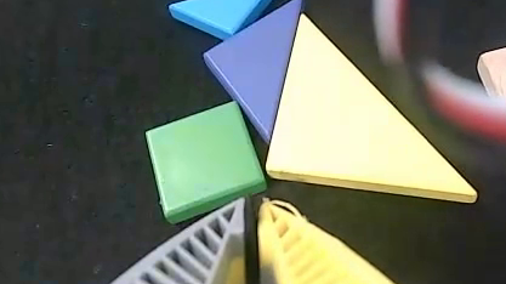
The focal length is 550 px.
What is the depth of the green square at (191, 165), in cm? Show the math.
True size ~ 3.4 cm
Endpoints: (155, 179), (252, 144)
Size in the image = sqrt((252 - 155)**2 + (179 - 144)**2) = 103 px
Depth = focal length * true size / size in the image = 550 * 3.4 / 103 = 18.2 cm
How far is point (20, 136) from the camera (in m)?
0.210
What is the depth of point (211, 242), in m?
0.115
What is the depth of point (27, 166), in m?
0.202
